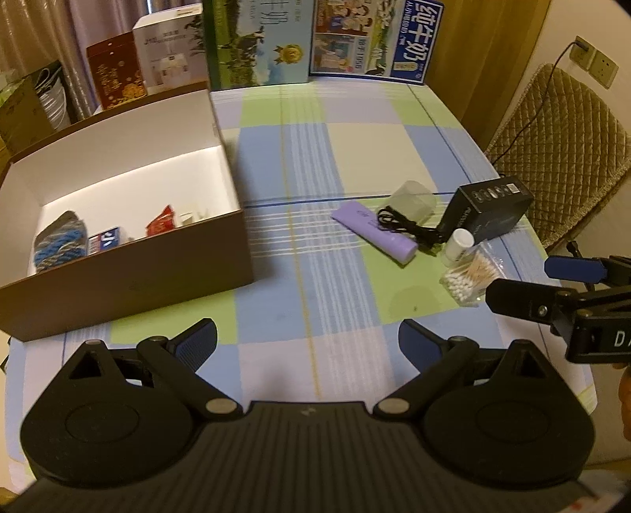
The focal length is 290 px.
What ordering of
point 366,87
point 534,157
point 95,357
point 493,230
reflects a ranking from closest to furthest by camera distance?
point 95,357 → point 493,230 → point 366,87 → point 534,157

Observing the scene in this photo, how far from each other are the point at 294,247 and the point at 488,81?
86.8cm

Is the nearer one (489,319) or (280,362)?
(280,362)

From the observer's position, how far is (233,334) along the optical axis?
0.273 m

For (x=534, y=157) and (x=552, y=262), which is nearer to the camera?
(x=552, y=262)

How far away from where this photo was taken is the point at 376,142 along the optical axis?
448 millimetres

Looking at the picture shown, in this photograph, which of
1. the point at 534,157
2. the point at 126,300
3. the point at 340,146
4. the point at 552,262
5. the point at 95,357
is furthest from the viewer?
the point at 534,157

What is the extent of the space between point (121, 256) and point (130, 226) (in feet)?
0.557

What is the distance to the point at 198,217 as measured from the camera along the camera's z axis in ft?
1.040

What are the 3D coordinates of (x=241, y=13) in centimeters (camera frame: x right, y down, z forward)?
(-11.7, -41.7, 38.1)

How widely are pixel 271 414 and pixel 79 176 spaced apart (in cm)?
47.1

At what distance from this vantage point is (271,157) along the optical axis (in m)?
0.413

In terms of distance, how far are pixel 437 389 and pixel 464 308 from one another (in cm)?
27.8

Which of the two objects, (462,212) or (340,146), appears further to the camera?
(340,146)

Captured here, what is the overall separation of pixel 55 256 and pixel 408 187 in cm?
47.3

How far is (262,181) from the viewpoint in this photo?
1.263 feet

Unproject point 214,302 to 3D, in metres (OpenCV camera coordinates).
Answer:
(-0.097, 0.053, 0.291)

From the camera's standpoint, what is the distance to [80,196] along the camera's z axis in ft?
1.155

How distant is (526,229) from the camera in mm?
375

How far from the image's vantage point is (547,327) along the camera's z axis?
284mm

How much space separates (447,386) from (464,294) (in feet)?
0.861

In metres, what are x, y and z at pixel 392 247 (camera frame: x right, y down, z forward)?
(0.093, -0.004, 0.316)

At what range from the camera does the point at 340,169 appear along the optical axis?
1.332ft
